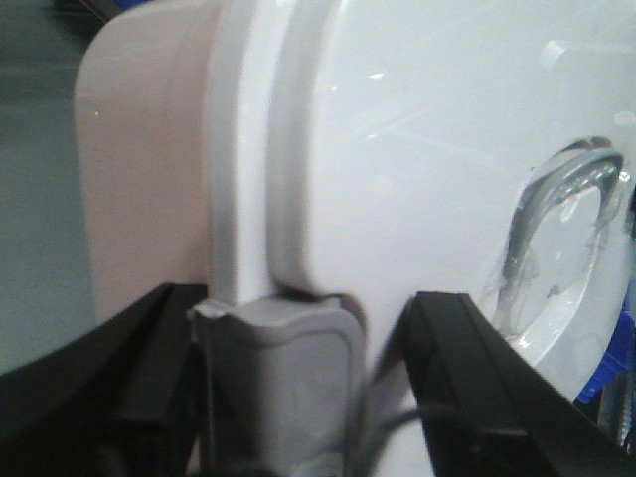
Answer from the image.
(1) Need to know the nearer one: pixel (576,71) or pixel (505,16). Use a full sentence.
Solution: When pixel (576,71) and pixel (505,16) are compared by distance to the camera, the closer is pixel (505,16).
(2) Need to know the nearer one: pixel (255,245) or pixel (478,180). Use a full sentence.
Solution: When pixel (255,245) and pixel (478,180) are compared by distance to the camera, the closer is pixel (255,245).
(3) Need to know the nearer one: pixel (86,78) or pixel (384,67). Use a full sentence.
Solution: When pixel (86,78) and pixel (384,67) are compared by distance to the camera, the closer is pixel (384,67).
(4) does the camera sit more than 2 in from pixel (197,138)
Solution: yes
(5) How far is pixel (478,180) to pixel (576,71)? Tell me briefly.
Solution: Straight-line distance, pixel (478,180) to pixel (576,71): 2.0 in.
